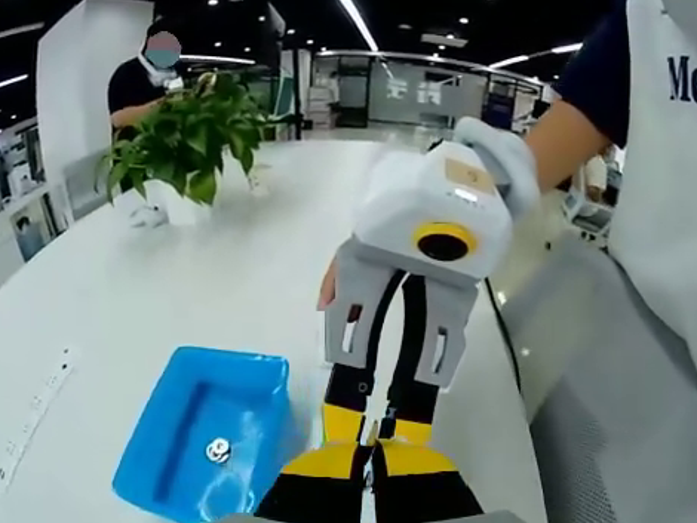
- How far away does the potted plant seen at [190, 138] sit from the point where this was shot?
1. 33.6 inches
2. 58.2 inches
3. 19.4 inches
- 3. 19.4 inches
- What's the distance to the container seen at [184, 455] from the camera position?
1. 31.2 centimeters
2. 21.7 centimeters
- 2. 21.7 centimeters
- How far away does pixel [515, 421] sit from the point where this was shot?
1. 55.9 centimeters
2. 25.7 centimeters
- 2. 25.7 centimeters
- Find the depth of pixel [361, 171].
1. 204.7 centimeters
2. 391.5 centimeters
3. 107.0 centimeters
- 3. 107.0 centimeters
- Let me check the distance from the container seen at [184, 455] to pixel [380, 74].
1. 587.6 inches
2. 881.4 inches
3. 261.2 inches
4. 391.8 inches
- 3. 261.2 inches
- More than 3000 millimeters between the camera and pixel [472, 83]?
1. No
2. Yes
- 2. Yes
